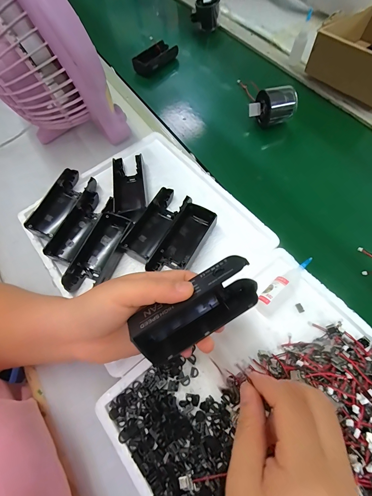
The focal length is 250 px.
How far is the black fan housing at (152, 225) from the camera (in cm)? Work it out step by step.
Edge pixels: (173, 191), (127, 254)
Real size: about 10.3 cm
Size in pixels = sqrt((173 - 127)^2 + (254 - 191)^2) = 78 px
Depth = focal length * real size / size in pixels = 250 * 10.3 / 78 = 33.0 cm
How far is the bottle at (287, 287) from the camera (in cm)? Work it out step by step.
Edge pixels: (311, 257), (259, 312)
Real size: about 8.7 cm
Size in pixels = sqrt((311 - 259)^2 + (312 - 257)^2) = 76 px
Depth = focal length * real size / size in pixels = 250 * 8.7 / 76 = 28.6 cm
